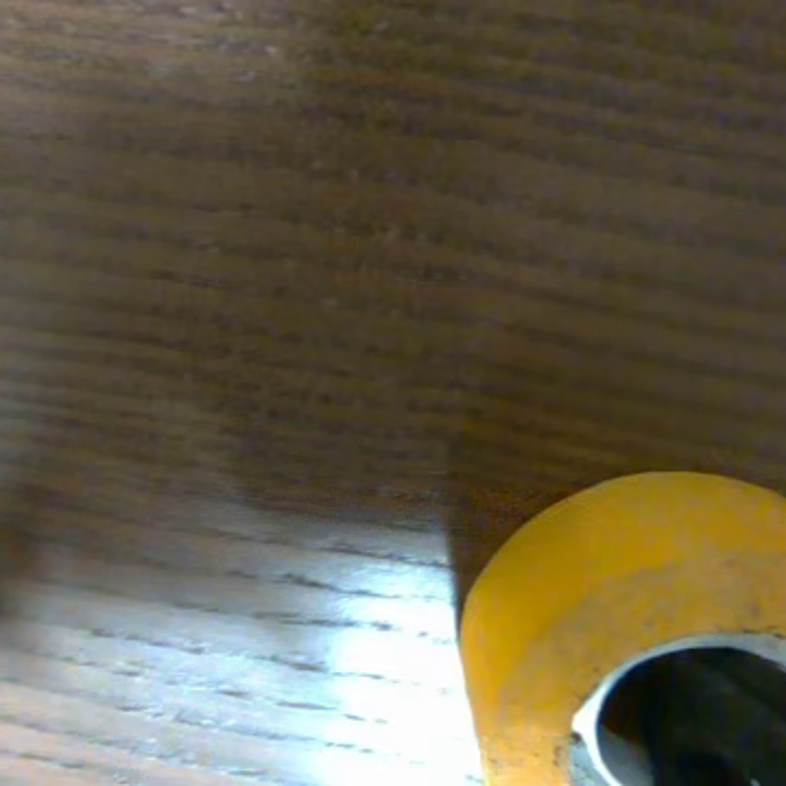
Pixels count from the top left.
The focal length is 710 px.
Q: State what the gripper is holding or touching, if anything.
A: No gripper fingers are visible, so nothing can be seen being held or touched.
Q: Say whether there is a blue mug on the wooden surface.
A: No, there is no blue mug in view.
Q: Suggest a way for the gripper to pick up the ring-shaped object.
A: Grip it by its outer sides
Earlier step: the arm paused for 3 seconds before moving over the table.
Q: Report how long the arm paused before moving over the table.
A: 3 seconds
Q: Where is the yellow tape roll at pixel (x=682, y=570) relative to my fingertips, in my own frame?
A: It's 0.040 metres to the right, 0.025 metres up and 0.015 metres back.
